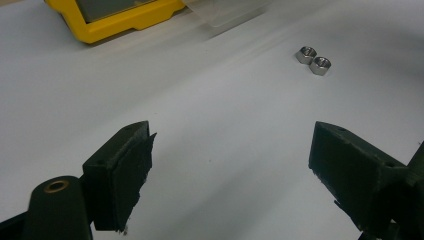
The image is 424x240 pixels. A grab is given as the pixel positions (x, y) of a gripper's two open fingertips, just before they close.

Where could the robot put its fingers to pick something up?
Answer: [[292, 47], [334, 78]]

